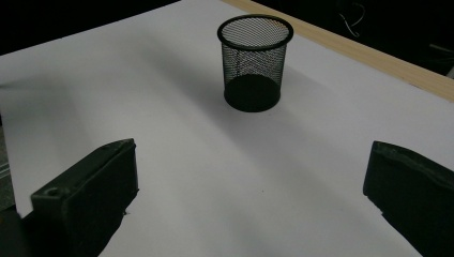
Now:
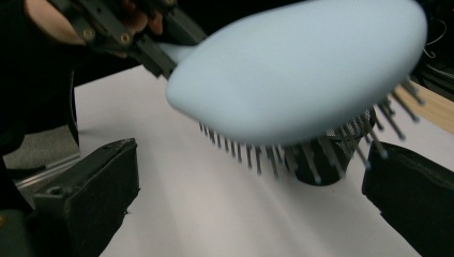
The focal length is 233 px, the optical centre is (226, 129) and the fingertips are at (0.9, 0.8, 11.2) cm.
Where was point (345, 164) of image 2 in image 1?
[278, 89]
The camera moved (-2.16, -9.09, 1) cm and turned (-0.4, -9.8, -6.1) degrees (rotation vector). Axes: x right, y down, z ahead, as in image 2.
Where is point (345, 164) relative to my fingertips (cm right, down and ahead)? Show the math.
Same point in image 1: (278, 89)
Lens distortion: small
With the camera's turn undone = (278, 89) rotated by (0.4, 9.8, 6.1) degrees = (326, 93)
Parallax in y = 93 - 164 = -71 px
Pixels from centre = 93 - 129 = -36 px
Depth = (focal length * move down - pixels from centre * move ahead) / parallax = (233 * (-9.09) - (-36) * 1) / (-71) = (-2117.97 - (-36)) / (-71) = -2081.97 / (-71) = 29.3 cm
Right of the camera = (x - centre x) * depth / focal length = (345 - 226) * 29.3 / 233 = 15.0 cm
Down from the camera = (y - centre y) * depth / focal length = (164 - 129) * 29.3 / 233 = 4.4 cm
From the fingertips = (right, down, depth) - fingertips = (15.0, 4.4, 29.3) - (0.9, 0.8, 11.2) = (14.1, 3.6, 18.1) cm
If I closed now, would that point be between the fingertips? no
